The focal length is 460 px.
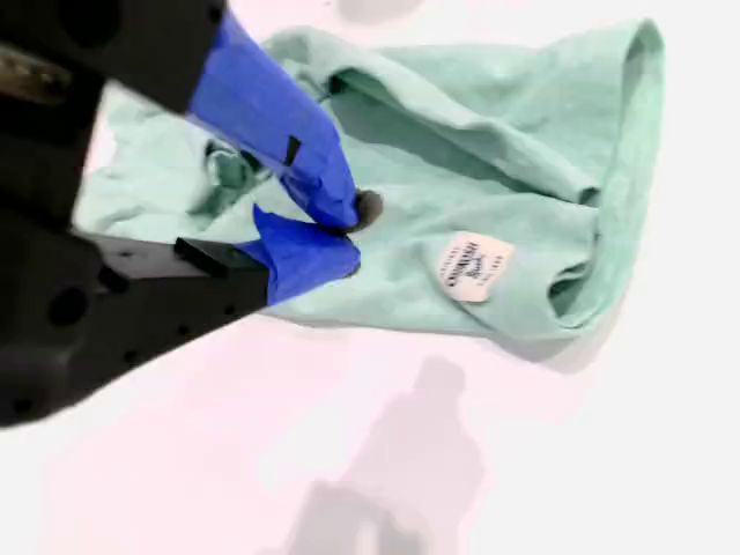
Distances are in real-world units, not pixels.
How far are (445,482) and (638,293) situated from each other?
0.298ft

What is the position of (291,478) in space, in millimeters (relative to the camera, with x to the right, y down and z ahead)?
(-32, 77, 180)

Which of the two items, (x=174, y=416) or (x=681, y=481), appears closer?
(x=681, y=481)

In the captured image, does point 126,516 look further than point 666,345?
Yes

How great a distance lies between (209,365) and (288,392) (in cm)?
4.4

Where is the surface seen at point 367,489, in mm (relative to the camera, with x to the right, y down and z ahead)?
(-2, 76, 167)

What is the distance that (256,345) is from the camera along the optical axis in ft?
0.661

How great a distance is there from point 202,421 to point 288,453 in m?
0.046

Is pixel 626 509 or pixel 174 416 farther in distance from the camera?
pixel 174 416

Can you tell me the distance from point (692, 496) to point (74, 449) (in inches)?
10.12

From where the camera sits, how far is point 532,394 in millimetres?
154

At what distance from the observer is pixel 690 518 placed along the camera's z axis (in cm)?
12.6

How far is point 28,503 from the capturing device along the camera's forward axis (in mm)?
223

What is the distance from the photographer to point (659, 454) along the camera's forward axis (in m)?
0.134

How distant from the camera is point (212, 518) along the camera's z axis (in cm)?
18.7

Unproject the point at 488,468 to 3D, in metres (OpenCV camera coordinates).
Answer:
(0.039, 0.063, 0.153)

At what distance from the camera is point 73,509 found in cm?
21.3

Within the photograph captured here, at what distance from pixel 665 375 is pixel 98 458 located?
24.2 centimetres

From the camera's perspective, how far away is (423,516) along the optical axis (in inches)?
6.18

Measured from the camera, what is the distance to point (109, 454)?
215mm

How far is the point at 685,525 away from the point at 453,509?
0.218ft
